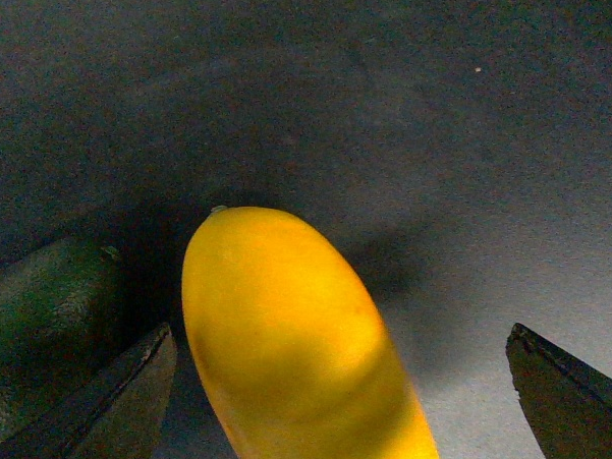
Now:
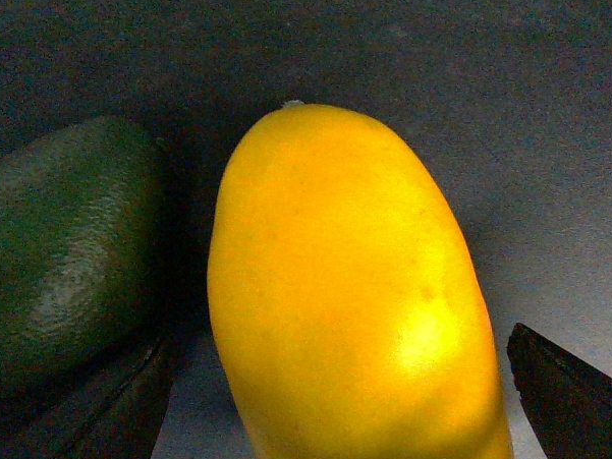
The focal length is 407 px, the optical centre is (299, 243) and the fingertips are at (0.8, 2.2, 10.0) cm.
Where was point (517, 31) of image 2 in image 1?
[378, 129]
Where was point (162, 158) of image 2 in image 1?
[113, 261]
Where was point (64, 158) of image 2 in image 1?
[34, 274]
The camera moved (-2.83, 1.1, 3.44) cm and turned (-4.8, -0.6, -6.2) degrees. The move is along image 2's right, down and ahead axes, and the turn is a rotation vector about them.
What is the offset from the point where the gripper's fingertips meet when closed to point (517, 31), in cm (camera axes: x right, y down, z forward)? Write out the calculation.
Same point in image 1: (378, 129)
Lens distortion: small
Without the rotation = (378, 129) rotated by (4.8, 0.6, 6.2) degrees = (399, 101)
Parallax in x = 399 - 517 = -118 px
Pixels from centre = 399 - 299 = 100 px
Depth = (focal length * move right - pixels from centre * move ahead) / parallax = (407 * (-2.83) - 100 * 3.44) / (-118) = (-1151.81 - 344) / (-118) = -1495.81 / (-118) = 12.7 cm
Right of the camera = (x - centre x) * depth / focal length = (517 - 299) * 12.7 / 407 = 6.8 cm
Down from the camera = (y - centre y) * depth / focal length = (31 - 243) * 12.7 / 407 = -6.6 cm
From the fingertips = (right, down, depth) - fingertips = (6.8, -6.6, 12.7) - (0.8, 2.2, 10.0) = (6.0, -8.8, 2.7) cm
Between the fingers? no
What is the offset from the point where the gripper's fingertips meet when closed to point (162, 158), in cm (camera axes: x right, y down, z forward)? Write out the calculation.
Same point in image 1: (113, 261)
Lens distortion: small
Without the rotation = (113, 261) rotated by (4.8, 0.6, 6.2) degrees = (119, 207)
Parallax in y = 207 - 158 = 49 px
Pixels from centre = 207 - 243 = -36 px
Depth = (focal length * move down - pixels from centre * move ahead) / parallax = (407 * 1.1 - (-36) * 3.44) / 49 = (447.7 - (-123.84)) / 49 = 571.54 / 49 = 11.7 cm
Right of the camera = (x - centre x) * depth / focal length = (162 - 299) * 11.7 / 407 = -3.9 cm
Down from the camera = (y - centre y) * depth / focal length = (158 - 243) * 11.7 / 407 = -2.4 cm
From the fingertips = (right, down, depth) - fingertips = (-3.9, -2.4, 11.7) - (0.8, 2.2, 10.0) = (-4.7, -4.6, 1.7) cm
Between the fingers? no
